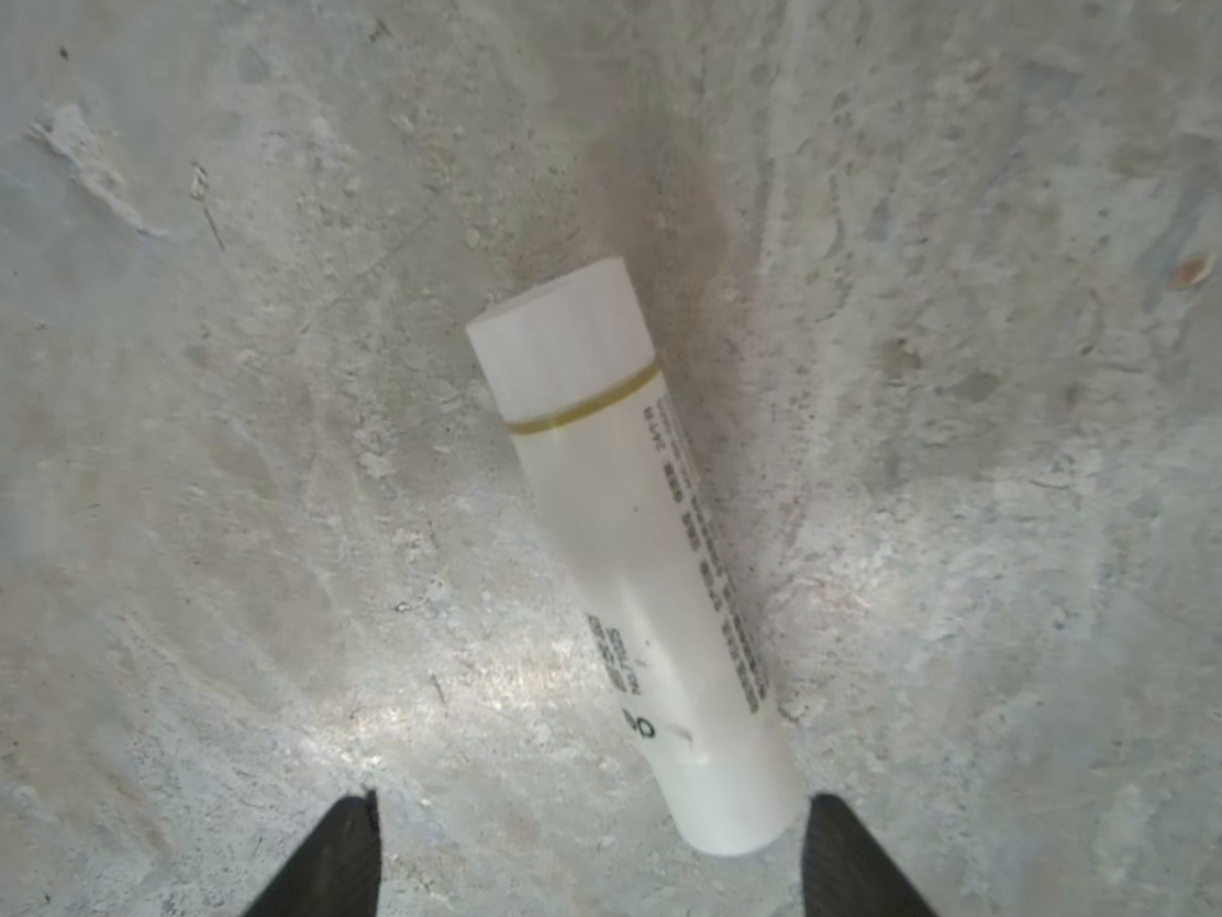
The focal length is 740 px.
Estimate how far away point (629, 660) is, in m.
0.115
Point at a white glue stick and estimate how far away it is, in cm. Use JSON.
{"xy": [562, 342], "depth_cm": 10.2}
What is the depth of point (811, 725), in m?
0.141
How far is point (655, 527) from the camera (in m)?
0.108
